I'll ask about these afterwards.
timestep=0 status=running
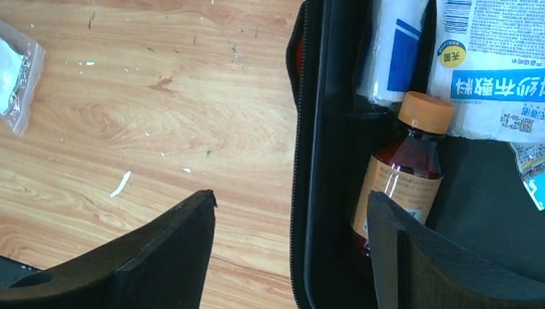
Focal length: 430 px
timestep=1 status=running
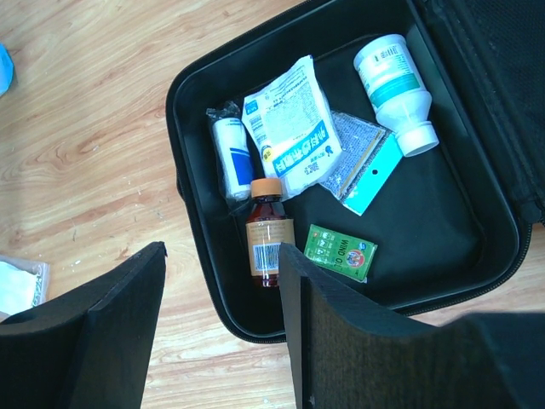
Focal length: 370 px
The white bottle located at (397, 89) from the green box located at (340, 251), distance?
The white bottle located at (397, 89) and the green box located at (340, 251) are 14.3 cm apart.
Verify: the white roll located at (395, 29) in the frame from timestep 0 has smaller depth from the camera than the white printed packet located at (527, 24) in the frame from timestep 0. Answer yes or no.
No
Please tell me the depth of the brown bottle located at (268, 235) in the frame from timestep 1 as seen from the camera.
From the lens, the brown bottle located at (268, 235) in the frame from timestep 1 is about 32.7 cm away.
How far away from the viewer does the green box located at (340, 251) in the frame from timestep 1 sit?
Relative to the camera, the green box located at (340, 251) in the frame from timestep 1 sits at a depth of 33.0 cm.
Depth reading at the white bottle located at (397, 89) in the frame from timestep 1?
The photo places the white bottle located at (397, 89) in the frame from timestep 1 at a depth of 30.9 cm.
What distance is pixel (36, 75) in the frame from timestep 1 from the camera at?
Pixel (36, 75) in the frame from timestep 1 has a depth from the camera of 51.4 cm.
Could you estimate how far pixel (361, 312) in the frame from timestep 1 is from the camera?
The range from the camera to pixel (361, 312) in the frame from timestep 1 is 8.1 cm.
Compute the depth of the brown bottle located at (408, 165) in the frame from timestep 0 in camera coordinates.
The distance from the camera to the brown bottle located at (408, 165) in the frame from timestep 0 is 23.6 cm.
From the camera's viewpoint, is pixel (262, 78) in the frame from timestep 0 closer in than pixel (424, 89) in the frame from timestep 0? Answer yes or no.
No
